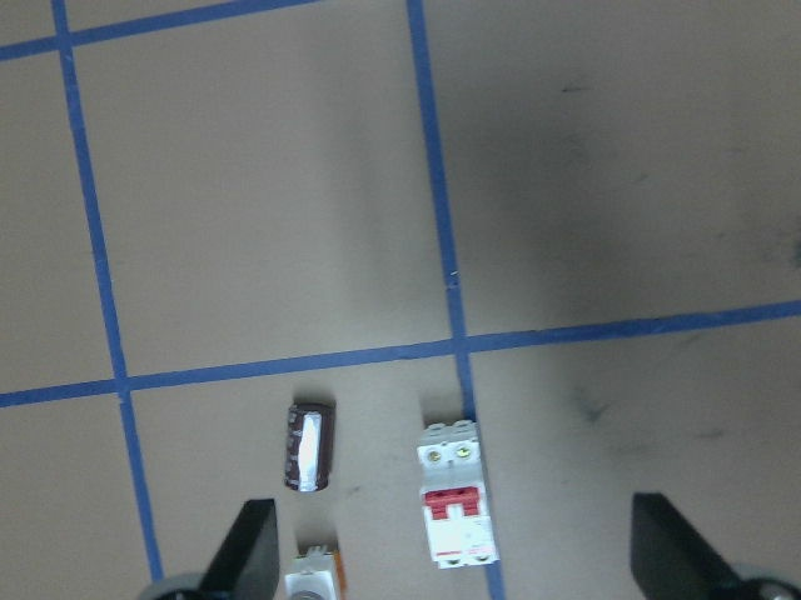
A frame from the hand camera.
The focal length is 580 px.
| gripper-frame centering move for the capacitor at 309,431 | left: 73 mm, down: 48 mm |
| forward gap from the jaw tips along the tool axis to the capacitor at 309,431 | 208 mm |
